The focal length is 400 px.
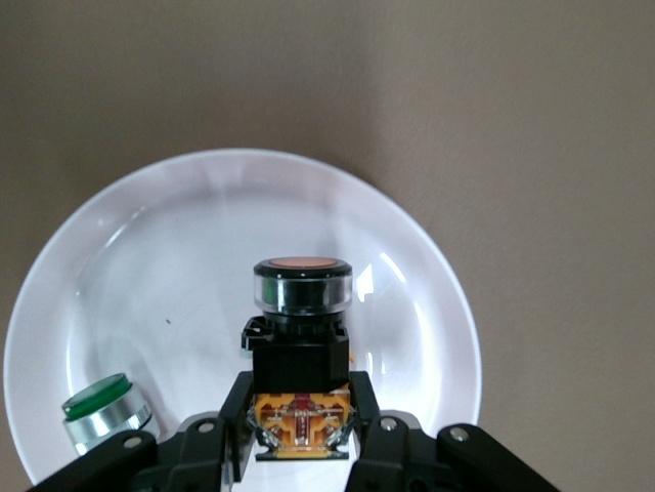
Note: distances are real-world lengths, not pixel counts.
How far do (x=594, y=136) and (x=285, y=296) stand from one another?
138mm

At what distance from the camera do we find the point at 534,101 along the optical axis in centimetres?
15.5

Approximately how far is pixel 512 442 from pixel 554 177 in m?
0.115

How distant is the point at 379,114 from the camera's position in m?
0.155

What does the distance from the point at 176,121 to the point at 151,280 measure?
63 millimetres

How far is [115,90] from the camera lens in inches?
5.98

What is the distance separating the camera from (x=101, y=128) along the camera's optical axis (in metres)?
0.154

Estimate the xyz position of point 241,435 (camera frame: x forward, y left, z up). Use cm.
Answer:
(12.8, 2.9, -6.1)

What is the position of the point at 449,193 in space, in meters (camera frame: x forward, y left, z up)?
(0.159, -0.048, 0.022)

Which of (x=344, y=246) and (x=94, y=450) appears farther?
(x=344, y=246)

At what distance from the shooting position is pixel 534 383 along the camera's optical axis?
0.556 feet

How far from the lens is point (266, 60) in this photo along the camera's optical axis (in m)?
0.152

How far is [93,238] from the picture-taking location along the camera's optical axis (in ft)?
0.494

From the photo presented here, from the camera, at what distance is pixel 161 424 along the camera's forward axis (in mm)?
158

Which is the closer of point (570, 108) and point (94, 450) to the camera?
point (94, 450)
